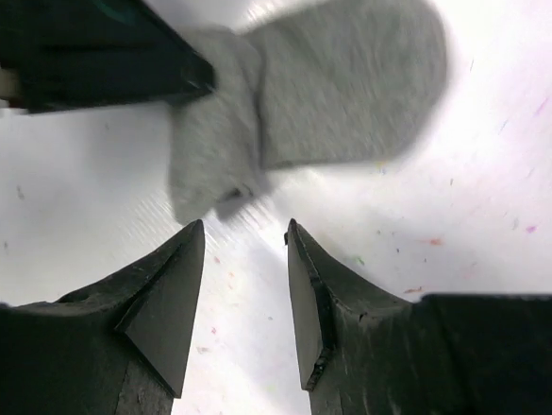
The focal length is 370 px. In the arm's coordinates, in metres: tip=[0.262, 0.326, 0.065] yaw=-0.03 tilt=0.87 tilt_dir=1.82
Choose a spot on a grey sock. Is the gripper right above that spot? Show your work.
Grey sock: pixel (339, 79)
Spot straight below the gripper: (281, 215)
Offset right in the picture: about 0.031 m
Offset up in the picture: about 0.070 m
Picture right, in the arm's axes = (cos(yaw), sin(yaw)) = (cos(-0.03), sin(-0.03)) = (1.000, -0.030)
Picture up, in the arm's axes = (-sin(yaw), cos(yaw)) = (0.030, 1.000)
Move = offset right * picture right + offset up * picture up = 0.031 * (1.000, -0.030) + 0.070 * (0.030, 1.000) = (0.033, 0.069) m
Target = tip + move = (0.262, 0.326) + (0.033, 0.069) = (0.295, 0.395) m
Distance to move = sqrt(0.033^2 + 0.069^2) = 0.076 m
Lined up (within 0.02 m)? 0.076 >= 0.02, so no
